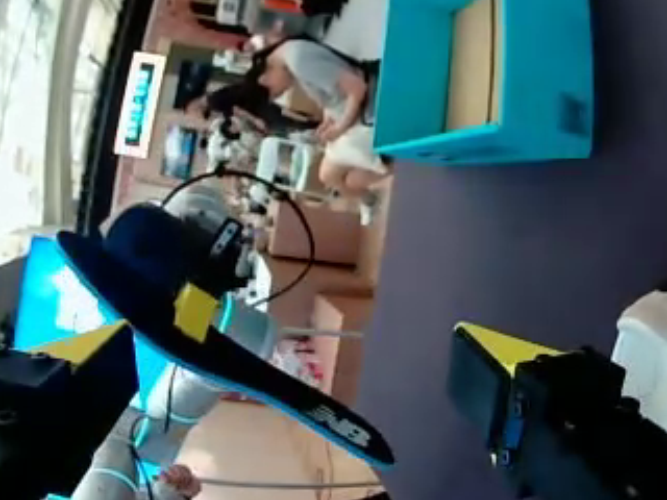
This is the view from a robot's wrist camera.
The spot at pixel (399, 453) appears at a camera distance of 0.783 metres.
The spot at pixel (561, 207) appears at a camera distance of 0.473 metres.
The range from the camera to the spot at pixel (645, 186) is 0.352 metres.
From the camera, the spot at pixel (365, 253) is more distant than the spot at pixel (576, 194) by 2.575 metres.
